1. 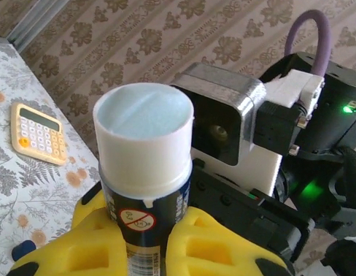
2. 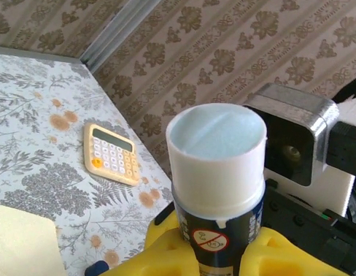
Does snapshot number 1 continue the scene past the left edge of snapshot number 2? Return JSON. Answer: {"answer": "no"}
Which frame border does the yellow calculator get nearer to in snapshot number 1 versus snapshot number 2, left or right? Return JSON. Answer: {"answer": "left"}
